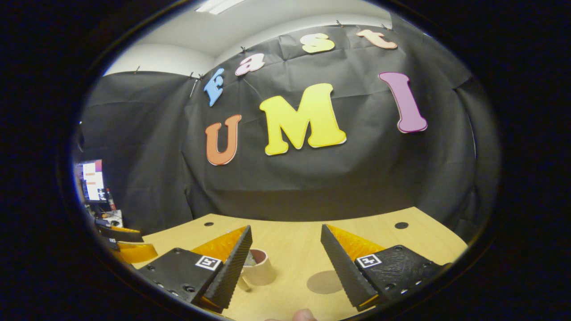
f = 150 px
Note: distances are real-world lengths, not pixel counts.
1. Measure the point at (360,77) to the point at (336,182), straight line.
Close to 48.4 centimeters.
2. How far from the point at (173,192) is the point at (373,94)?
Roughly 107.9 centimeters.
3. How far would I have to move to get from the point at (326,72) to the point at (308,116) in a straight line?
Somewhere around 26.2 centimeters.
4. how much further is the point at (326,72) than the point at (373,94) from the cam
I'd say 9.2 centimeters.
